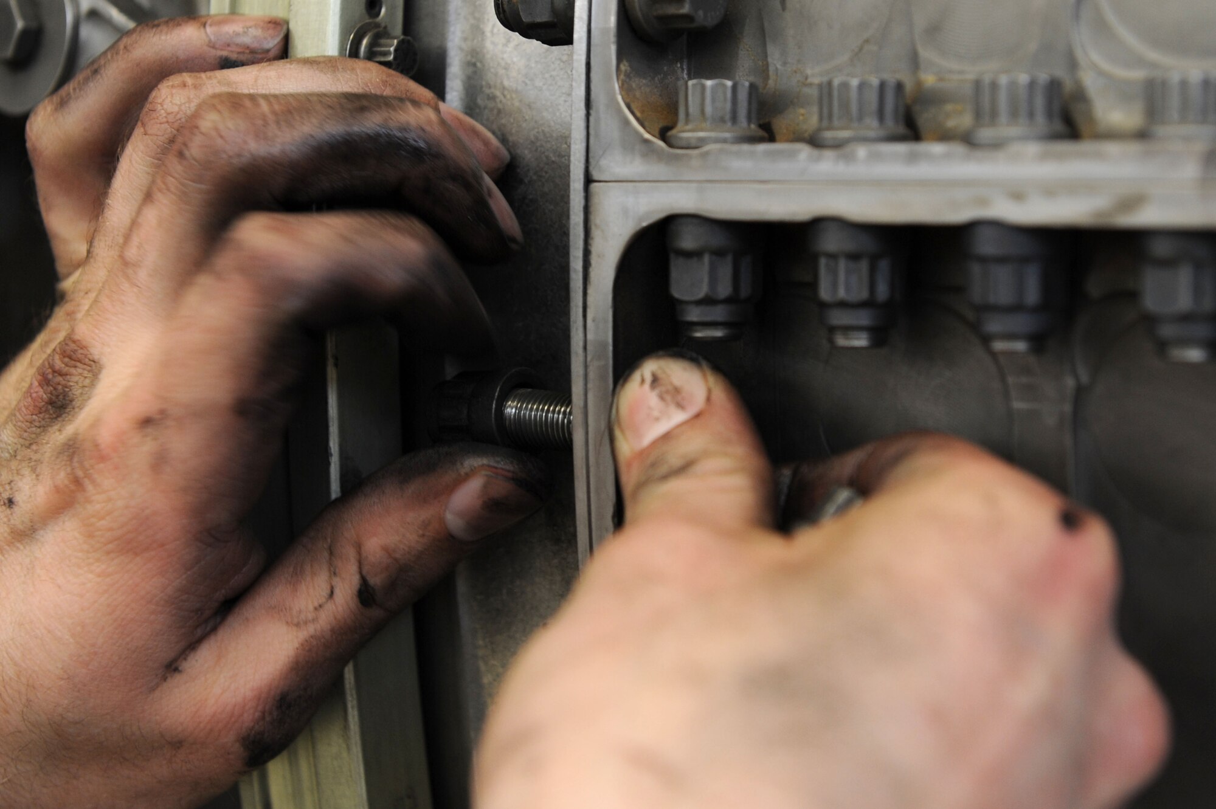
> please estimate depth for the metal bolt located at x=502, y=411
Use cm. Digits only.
30
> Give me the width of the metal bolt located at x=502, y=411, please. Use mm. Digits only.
16
